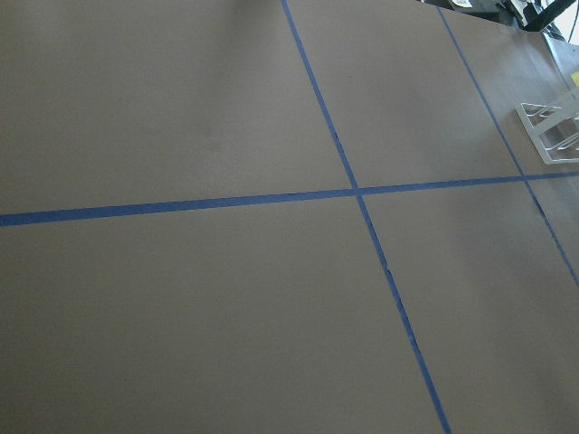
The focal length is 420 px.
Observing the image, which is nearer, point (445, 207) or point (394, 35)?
point (445, 207)

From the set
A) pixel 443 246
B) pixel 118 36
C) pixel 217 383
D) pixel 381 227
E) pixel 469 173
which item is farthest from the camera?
pixel 469 173

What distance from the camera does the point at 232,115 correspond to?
19.19 inches

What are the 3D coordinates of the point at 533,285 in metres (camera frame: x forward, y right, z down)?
(0.626, 0.363, 0.098)

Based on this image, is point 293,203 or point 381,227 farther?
point 381,227

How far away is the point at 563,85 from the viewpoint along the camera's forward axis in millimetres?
1016

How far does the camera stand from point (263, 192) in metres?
0.463

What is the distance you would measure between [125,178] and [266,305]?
18.0 centimetres

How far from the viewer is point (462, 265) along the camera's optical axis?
0.570 m

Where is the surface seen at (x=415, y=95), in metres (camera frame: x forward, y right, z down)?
(0.686, 0.205, -0.203)

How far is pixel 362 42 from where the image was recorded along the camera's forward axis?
0.674 m

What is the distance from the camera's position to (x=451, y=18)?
870 mm

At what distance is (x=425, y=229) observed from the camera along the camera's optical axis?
564 mm

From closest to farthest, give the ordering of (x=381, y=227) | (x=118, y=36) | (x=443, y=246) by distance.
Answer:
(x=118, y=36)
(x=381, y=227)
(x=443, y=246)

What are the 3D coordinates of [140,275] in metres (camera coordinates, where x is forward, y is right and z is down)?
(0.366, -0.130, 0.049)

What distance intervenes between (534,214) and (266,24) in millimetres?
531

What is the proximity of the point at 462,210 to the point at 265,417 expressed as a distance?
0.418 metres

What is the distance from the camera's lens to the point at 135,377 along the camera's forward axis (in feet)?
1.087

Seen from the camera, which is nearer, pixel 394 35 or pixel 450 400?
pixel 450 400

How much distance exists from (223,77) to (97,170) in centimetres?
19.8

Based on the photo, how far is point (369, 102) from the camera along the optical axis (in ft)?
2.031

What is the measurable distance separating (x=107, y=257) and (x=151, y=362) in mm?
96

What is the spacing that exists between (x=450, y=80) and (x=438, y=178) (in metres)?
0.246
